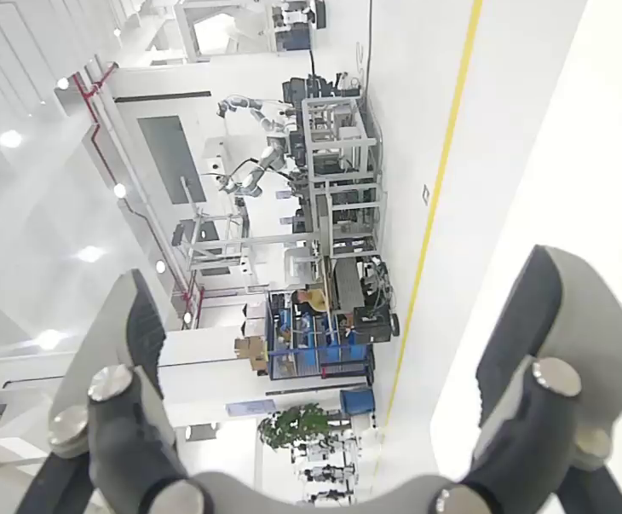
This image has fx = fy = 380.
1. How far does pixel (116, 244) lie from the point of view of this shot, in m?
6.50
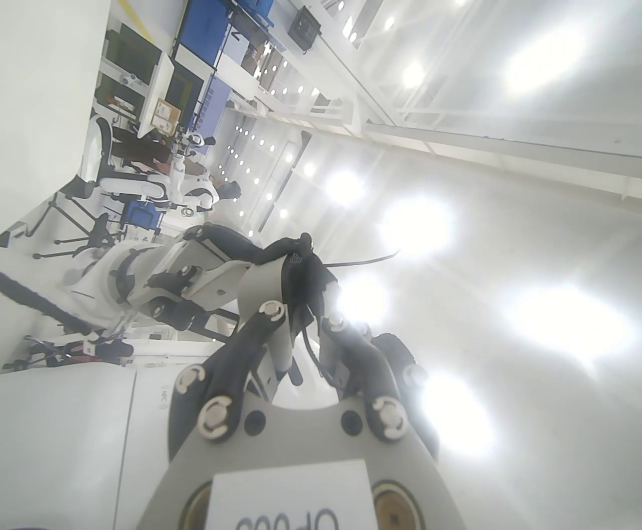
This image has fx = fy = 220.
2. How far does pixel (238, 106) lie from the point of view of this shot, in m?
6.39
